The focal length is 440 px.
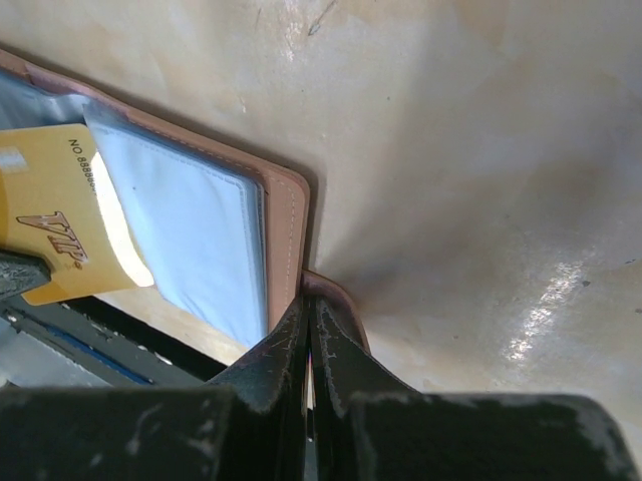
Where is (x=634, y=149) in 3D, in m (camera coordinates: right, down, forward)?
(0.054, -0.016, 0.074)

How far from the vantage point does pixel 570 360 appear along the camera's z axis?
113 mm

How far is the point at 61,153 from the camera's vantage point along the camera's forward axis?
14.0 cm

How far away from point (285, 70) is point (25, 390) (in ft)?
0.269

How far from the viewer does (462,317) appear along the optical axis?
122 mm

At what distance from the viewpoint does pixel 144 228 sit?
15.5 cm

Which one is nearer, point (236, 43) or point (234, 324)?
point (236, 43)

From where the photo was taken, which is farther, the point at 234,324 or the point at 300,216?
the point at 234,324

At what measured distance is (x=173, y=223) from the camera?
0.471ft

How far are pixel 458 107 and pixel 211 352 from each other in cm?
19.4

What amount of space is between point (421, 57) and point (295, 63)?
28 millimetres

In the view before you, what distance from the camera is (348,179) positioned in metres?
0.109

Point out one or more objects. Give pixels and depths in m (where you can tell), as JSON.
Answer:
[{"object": "yellow credit card", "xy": [26, 215], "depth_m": 0.156}, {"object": "clear sleeve", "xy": [187, 235]}]

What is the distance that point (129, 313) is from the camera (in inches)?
10.10

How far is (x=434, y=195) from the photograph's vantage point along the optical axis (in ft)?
0.327

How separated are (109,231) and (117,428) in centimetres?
15.1

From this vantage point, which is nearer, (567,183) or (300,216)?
(567,183)

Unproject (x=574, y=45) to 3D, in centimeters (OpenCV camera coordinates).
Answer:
(4.0, -3.1, 6.8)
